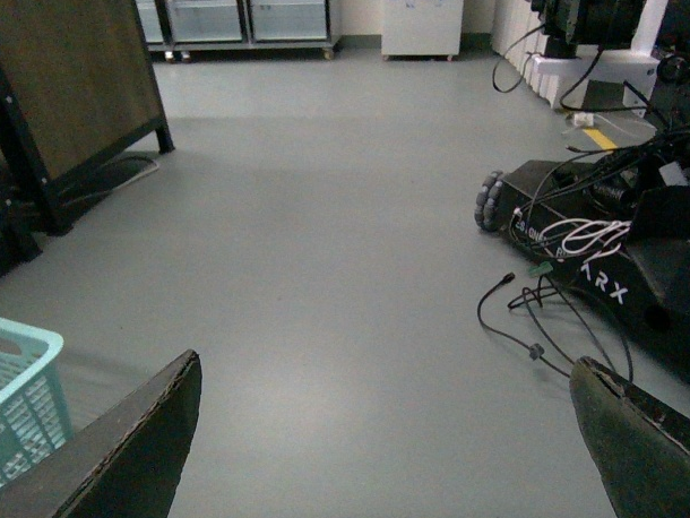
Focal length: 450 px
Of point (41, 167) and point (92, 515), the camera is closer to point (92, 515).
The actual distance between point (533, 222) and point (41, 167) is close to 121.0 centimetres.
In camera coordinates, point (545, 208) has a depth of 93.6 centimetres.
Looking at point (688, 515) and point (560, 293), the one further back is point (560, 293).
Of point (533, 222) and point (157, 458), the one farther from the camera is point (533, 222).
